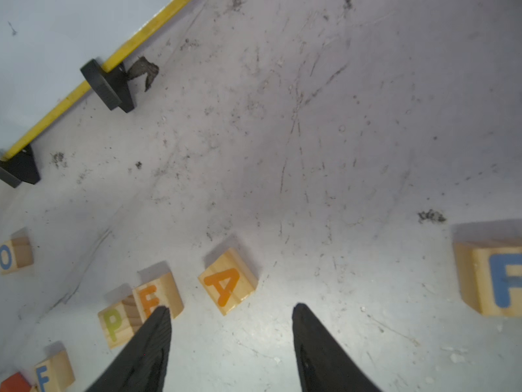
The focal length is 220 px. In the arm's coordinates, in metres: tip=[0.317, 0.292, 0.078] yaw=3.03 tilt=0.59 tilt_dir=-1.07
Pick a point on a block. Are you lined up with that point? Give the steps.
Block: at (229, 282)
Spot straight below the gripper: (262, 270)
Error right in the image ≈ -0.020 m
Error up in the image ≈ -0.005 m
Image right, in the arm's axes = (cos(yaw), sin(yaw)) = (cos(3.03), sin(3.03)) = (-0.994, 0.111)
Image up, in the arm's axes = (-sin(yaw), cos(yaw)) = (-0.111, -0.994)
Move = error right · image right + error up · image up = -0.020 · (-0.994, 0.111) + (-0.005) · (-0.111, -0.994) = (0.020, 0.003) m
Target = tip + move = (0.317, 0.292) + (0.020, 0.003) = (0.337, 0.295) m
Length of the move = √(0.020² + 0.003²) = 0.02022 m
Lined up (within 0.02 m)? 0.02022 ≥ 0.02, so no
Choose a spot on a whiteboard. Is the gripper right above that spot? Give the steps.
Whiteboard: at (5, 52)
Spot straight below the gripper: (262, 270)
Error right in the image ≈ -0.174 m
Error up in the image ≈ 0.144 m
Image right, in the arm's axes = (cos(yaw), sin(yaw)) = (cos(3.03), sin(3.03)) = (-0.994, 0.111)
Image up, in the arm's axes = (-sin(yaw), cos(yaw)) = (-0.111, -0.994)
Move = error right · image right + error up · image up = -0.174 · (-0.994, 0.111) + 0.144 · (-0.111, -0.994) = (0.157, -0.162) m
Target = tip + move = (0.317, 0.292) + (0.157, -0.162) = (0.474, 0.130) m
Length of the move = √(0.157² + (-0.162)²) = 0.226 m
Lined up (within 0.02 m)? 0.226 ≥ 0.02, so no
